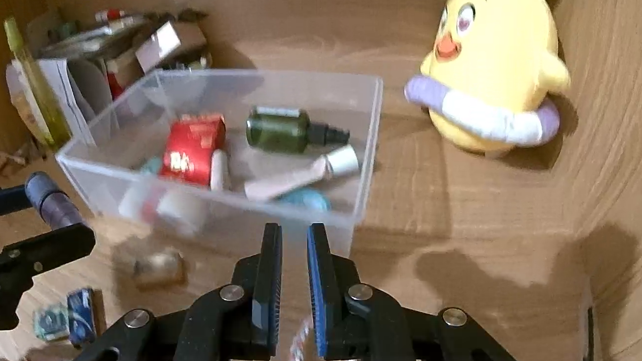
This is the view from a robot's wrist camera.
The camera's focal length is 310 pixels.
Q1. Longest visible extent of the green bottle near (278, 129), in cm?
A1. 9.7 centimetres

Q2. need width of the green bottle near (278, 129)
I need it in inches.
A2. 1.6 inches

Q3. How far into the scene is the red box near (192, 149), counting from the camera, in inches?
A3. 11.5 inches

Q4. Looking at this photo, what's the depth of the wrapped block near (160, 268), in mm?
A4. 203 millimetres

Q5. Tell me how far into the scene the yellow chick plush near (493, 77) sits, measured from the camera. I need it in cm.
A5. 19.8 centimetres

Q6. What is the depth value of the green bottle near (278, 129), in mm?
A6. 278 millimetres

